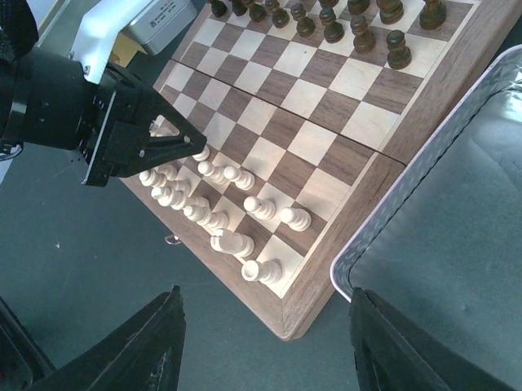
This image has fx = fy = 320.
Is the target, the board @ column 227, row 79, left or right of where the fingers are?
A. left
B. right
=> A.
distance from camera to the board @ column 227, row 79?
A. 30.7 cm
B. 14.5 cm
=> A.
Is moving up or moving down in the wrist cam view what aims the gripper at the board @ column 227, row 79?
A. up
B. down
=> A.
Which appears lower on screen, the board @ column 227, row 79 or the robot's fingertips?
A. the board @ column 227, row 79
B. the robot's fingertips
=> B.
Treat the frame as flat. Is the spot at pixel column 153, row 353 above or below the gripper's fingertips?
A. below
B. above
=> A.
